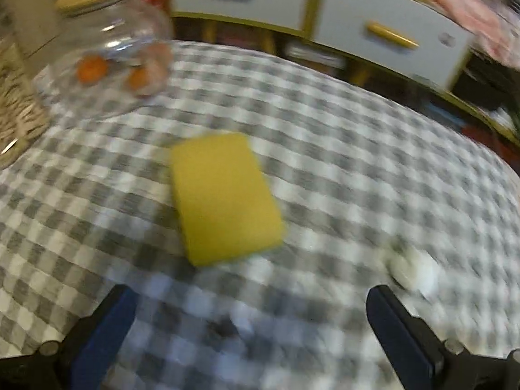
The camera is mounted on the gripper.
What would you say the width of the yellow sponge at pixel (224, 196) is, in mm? 60
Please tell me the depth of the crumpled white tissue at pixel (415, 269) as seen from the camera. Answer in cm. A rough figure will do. 17
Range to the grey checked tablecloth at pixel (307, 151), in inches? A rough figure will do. 9
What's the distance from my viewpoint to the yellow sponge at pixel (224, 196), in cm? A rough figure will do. 17
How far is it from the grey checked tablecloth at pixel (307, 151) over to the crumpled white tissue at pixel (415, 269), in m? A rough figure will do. 0.13
